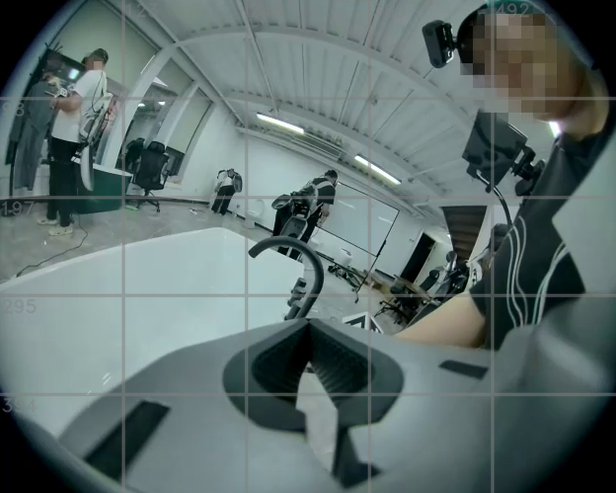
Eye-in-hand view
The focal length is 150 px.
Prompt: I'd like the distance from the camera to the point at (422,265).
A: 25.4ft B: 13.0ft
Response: B

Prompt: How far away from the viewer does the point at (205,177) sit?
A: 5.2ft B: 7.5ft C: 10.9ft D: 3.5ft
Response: C

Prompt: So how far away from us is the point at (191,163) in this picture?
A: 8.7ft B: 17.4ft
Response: A

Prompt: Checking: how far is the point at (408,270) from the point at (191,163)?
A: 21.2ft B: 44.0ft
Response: A

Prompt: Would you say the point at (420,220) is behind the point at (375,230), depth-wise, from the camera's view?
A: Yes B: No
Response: A

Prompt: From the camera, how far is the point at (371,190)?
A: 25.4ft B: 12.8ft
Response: B

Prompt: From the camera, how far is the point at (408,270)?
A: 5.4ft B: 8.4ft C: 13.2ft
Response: C

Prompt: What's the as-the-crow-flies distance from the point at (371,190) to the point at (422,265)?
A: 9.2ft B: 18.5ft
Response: A

